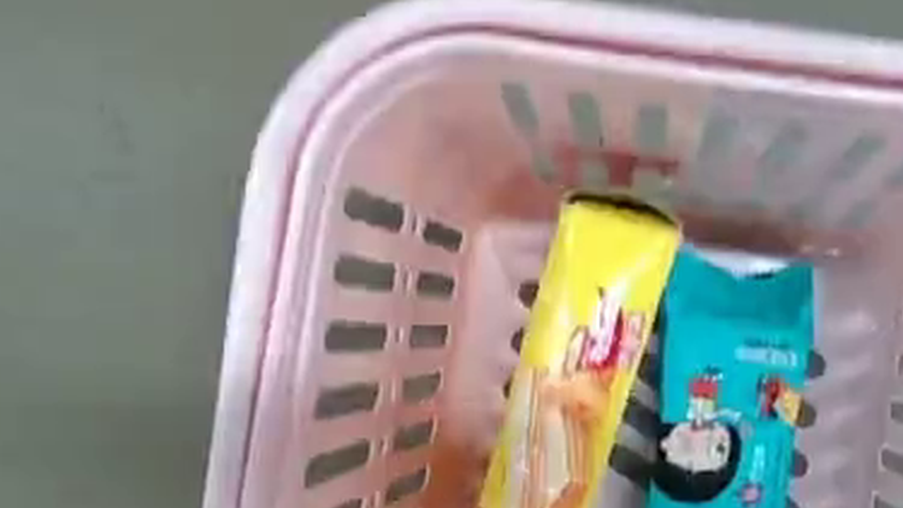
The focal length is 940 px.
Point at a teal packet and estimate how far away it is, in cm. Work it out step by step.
Location: (738, 333)
Opposite edges: (660, 435), (791, 453)
Size in the image = √((791 − 660)² + (453 − 435)²) = 132 px
Real size ≈ 4.3 cm
Distance = focal length × real size ÷ size in the image = 940 × 4.3 ÷ 132 = 30.6 cm
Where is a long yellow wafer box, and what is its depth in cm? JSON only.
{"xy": [615, 249], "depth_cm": 25.0}
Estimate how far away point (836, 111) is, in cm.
19.6
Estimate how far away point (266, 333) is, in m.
0.202
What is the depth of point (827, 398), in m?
0.342
